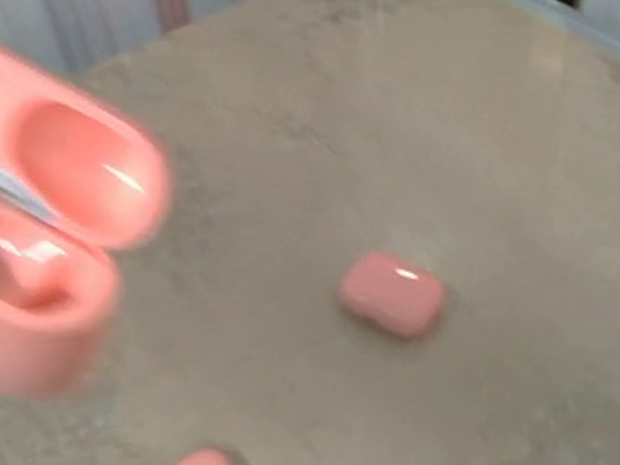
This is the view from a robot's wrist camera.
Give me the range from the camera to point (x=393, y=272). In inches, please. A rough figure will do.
18 in
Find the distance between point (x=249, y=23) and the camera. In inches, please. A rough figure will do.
28 in
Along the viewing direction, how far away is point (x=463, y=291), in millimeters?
470 mm
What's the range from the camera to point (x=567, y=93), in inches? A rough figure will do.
23 in
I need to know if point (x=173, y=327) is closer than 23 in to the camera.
yes
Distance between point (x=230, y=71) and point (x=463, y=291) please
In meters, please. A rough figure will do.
0.31 m
